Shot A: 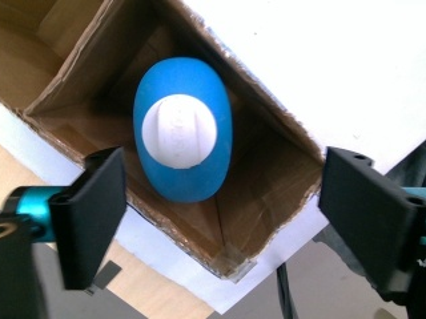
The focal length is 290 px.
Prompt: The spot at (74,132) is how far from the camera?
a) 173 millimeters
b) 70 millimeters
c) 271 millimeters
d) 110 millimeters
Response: a

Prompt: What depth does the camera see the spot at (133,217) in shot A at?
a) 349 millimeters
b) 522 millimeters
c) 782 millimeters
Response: a

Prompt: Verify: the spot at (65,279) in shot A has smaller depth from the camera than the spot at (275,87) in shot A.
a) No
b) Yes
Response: b

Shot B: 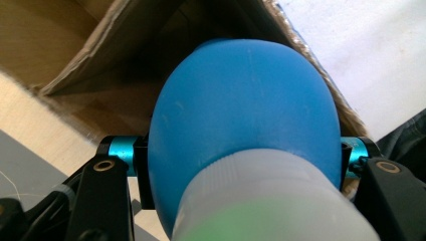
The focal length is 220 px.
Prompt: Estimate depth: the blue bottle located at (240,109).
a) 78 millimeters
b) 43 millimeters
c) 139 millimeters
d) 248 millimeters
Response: a

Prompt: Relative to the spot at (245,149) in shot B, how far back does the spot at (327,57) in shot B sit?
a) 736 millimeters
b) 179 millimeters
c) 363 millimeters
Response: b

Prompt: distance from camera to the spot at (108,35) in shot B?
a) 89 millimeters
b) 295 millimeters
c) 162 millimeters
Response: a

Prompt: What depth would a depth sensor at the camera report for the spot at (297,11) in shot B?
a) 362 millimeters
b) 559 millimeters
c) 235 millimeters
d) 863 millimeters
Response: c

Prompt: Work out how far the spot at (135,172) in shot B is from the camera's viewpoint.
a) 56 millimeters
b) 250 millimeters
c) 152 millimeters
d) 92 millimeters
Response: d

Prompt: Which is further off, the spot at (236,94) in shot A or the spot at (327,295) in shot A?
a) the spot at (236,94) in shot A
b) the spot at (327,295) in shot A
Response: b

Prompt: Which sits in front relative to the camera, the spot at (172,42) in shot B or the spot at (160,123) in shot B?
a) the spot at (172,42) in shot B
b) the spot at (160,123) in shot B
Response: b

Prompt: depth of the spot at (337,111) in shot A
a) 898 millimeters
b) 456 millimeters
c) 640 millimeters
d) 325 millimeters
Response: d

